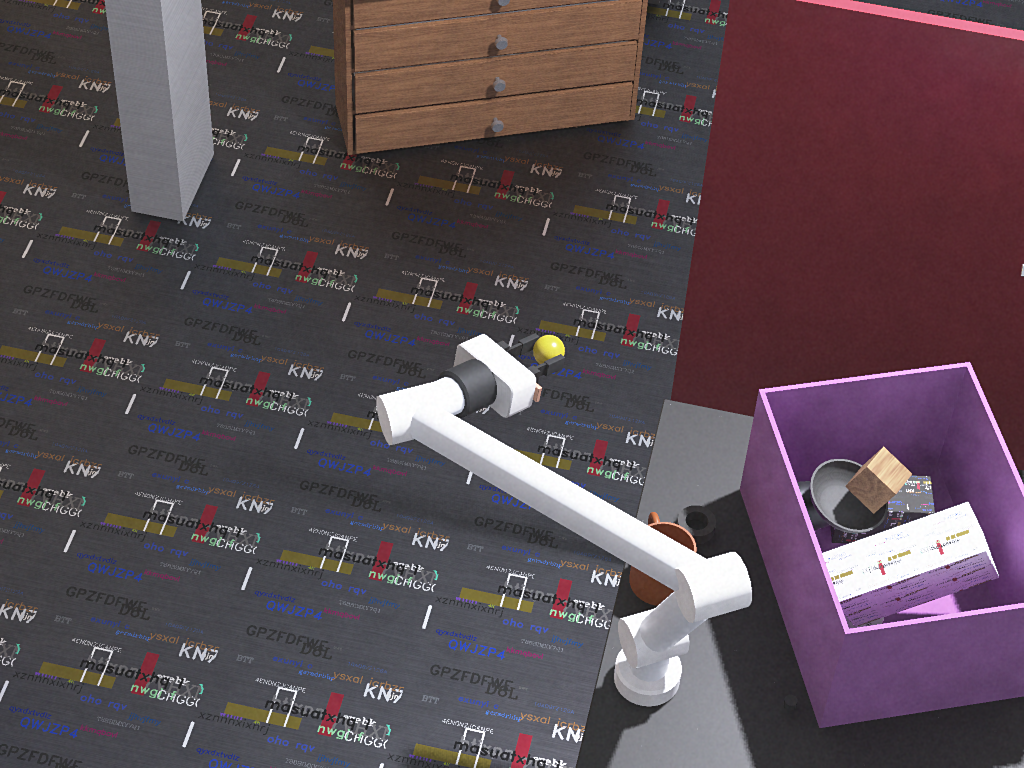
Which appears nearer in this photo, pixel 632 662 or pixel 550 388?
pixel 632 662

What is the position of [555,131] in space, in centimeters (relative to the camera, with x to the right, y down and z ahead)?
(9.5, -55.4, 488.2)

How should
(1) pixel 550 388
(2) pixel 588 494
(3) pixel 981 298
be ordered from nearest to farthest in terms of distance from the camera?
(2) pixel 588 494 < (3) pixel 981 298 < (1) pixel 550 388

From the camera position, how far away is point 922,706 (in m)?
2.927

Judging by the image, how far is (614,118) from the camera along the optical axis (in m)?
4.884

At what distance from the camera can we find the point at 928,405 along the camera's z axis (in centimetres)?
309.3

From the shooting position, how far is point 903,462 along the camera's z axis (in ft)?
10.454

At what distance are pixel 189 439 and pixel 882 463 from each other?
68.93 inches

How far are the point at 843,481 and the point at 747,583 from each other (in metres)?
0.464

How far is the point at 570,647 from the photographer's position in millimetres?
4010

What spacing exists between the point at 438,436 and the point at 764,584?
1.798ft

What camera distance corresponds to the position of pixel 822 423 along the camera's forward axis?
3076mm

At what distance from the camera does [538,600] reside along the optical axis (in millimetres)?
4074

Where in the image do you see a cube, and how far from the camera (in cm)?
(878, 480), 291.2 cm

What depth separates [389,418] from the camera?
2.828 m

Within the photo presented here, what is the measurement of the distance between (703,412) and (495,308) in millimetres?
1332

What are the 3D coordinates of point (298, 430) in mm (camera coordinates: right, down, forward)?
(-413, 90, 4309)

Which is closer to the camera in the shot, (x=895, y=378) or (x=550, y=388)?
(x=895, y=378)
